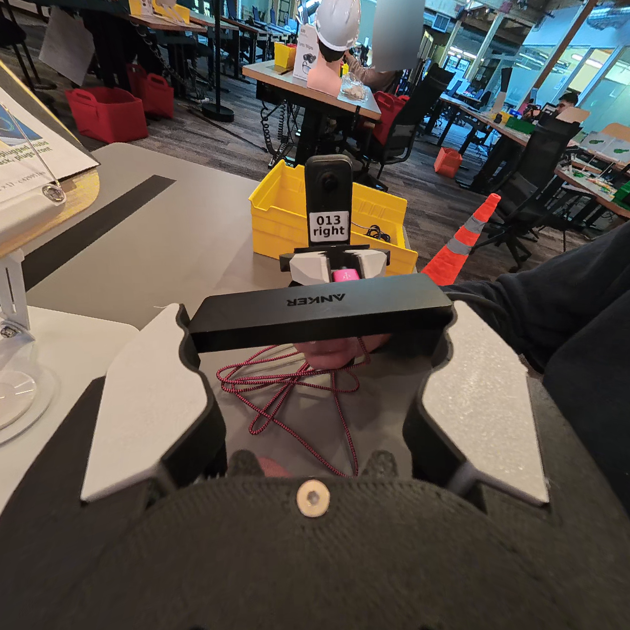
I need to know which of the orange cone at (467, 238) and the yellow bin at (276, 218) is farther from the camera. The orange cone is more distant.
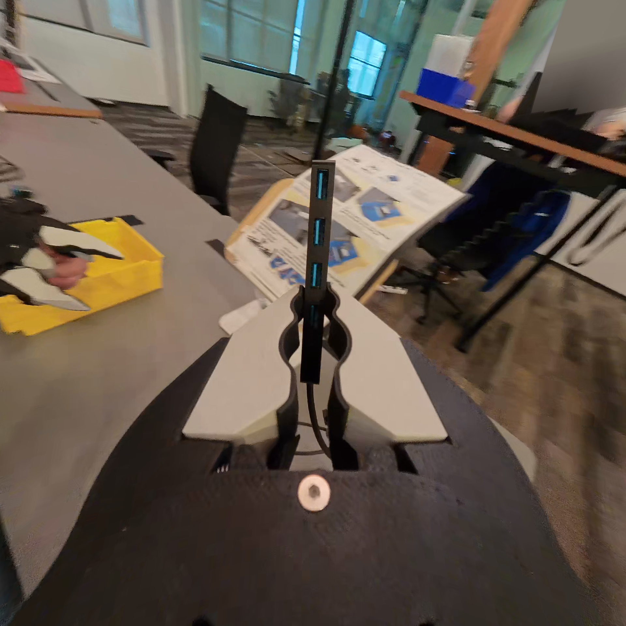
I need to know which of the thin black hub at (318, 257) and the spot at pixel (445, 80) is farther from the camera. The spot at pixel (445, 80) is more distant.
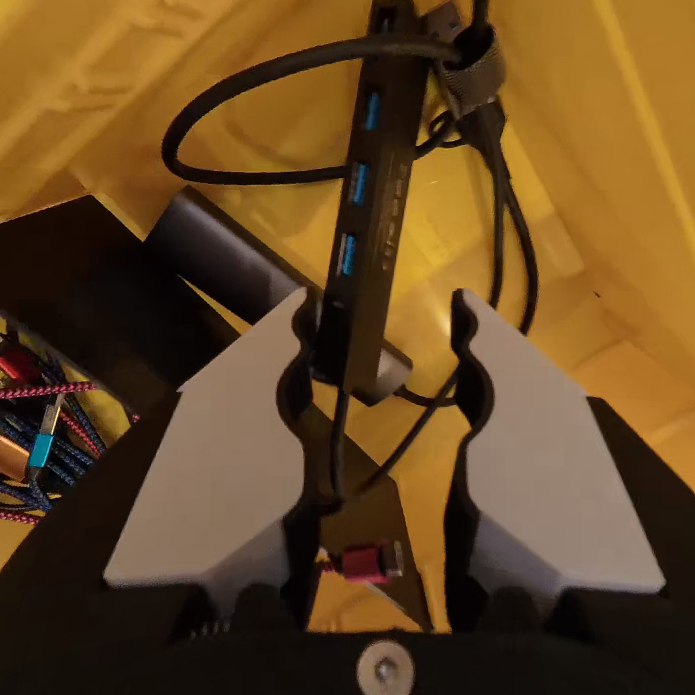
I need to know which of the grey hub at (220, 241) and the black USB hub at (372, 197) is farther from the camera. The grey hub is more distant.
